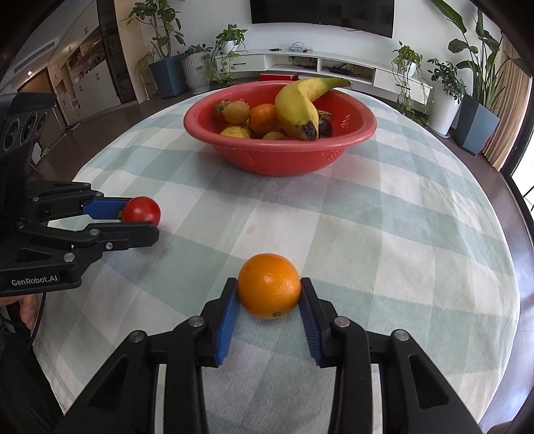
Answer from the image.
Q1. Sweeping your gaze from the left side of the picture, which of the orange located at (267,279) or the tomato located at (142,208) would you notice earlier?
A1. the tomato

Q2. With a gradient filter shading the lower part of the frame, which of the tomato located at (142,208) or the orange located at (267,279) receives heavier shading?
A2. the orange

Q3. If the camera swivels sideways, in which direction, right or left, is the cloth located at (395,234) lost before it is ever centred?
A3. left

